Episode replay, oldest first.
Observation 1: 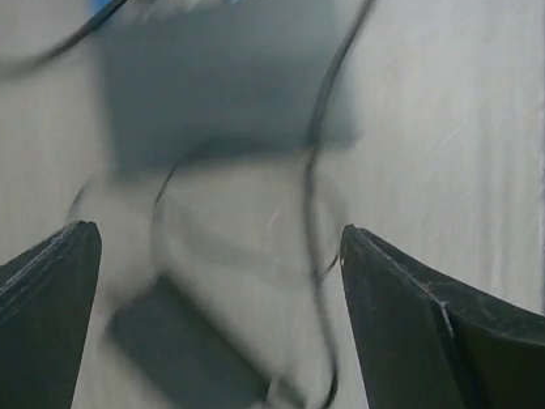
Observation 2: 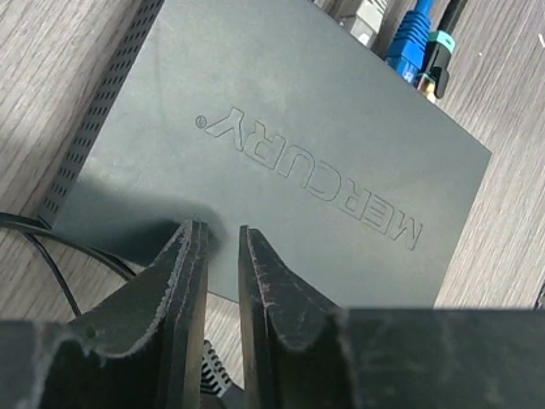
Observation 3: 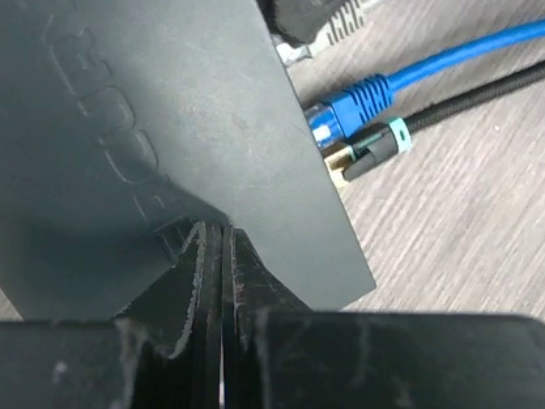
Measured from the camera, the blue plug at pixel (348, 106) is 0.172 meters away.
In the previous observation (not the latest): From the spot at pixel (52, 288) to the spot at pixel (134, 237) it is 0.036 meters.
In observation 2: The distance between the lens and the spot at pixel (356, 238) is 0.192 meters.
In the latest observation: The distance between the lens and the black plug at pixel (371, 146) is 0.179 meters.
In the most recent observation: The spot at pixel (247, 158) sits 0.147 meters from the camera.
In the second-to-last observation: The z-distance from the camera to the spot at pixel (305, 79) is 0.168 meters.
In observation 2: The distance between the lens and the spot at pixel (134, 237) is 0.143 meters.
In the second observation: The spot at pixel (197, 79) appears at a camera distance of 0.147 meters.
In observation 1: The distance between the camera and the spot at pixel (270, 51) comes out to 0.306 meters.
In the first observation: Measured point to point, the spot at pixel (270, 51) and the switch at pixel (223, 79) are 0.033 meters apart.
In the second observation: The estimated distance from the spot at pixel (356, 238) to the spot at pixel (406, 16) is 0.093 meters.
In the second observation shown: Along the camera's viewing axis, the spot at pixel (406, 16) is 0.208 meters out.
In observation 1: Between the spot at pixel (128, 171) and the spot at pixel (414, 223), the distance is 0.190 meters.
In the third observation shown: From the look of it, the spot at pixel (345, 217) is 0.164 meters from the camera.
